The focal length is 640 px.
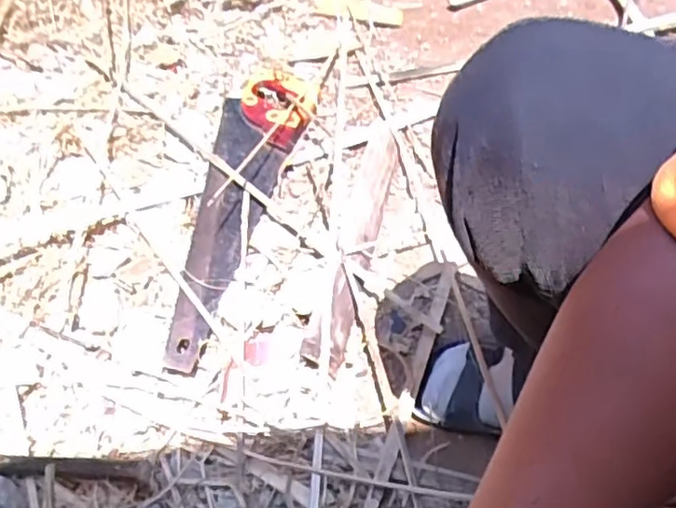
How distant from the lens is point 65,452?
2.318 feet

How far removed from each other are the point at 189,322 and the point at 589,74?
1.727 ft

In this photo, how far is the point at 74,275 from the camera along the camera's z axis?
2.689 feet

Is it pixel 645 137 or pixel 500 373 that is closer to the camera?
pixel 645 137

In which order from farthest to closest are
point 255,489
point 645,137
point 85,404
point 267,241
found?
point 267,241 > point 85,404 > point 255,489 > point 645,137

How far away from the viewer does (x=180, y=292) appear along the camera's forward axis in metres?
0.76

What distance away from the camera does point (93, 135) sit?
3.111ft

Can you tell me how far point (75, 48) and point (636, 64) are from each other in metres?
0.98

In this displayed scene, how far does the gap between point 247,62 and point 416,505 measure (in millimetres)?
762

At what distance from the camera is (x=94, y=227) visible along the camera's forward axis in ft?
2.80

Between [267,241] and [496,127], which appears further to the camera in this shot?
[267,241]

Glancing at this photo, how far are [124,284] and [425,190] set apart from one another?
16.42 inches

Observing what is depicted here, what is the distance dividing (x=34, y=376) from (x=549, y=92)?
647 mm

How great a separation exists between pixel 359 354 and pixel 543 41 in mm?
433

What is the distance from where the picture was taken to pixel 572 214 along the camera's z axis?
0.36m

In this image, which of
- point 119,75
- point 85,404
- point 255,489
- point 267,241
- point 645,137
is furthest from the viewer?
point 119,75

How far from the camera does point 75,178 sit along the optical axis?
0.91m

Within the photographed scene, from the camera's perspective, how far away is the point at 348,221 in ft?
2.71

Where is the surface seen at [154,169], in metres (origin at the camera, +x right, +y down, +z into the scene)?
(-0.265, -0.122, 0.921)

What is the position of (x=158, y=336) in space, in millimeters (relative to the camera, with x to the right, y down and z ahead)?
(-210, 97, 756)

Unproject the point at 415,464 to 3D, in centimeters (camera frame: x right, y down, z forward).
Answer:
(7.9, 21.4, 65.2)

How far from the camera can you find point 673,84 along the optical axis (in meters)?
0.37

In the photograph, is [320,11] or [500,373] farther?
[320,11]
